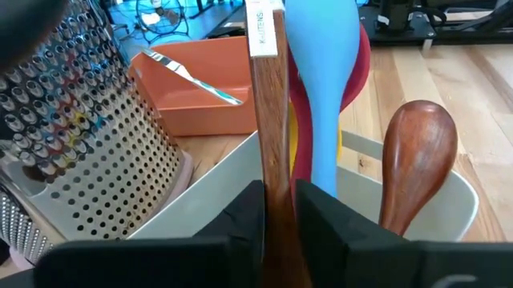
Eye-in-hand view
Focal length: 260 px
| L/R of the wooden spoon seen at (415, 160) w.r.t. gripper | Right |
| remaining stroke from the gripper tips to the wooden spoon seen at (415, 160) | 3.4 centimeters |
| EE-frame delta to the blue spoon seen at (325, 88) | Right 2.2 centimeters; up 3.9 centimeters; forward 3.0 centimeters |
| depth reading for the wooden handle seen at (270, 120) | 9.1 centimeters |
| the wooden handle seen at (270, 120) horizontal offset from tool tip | Left 0.6 centimeters |
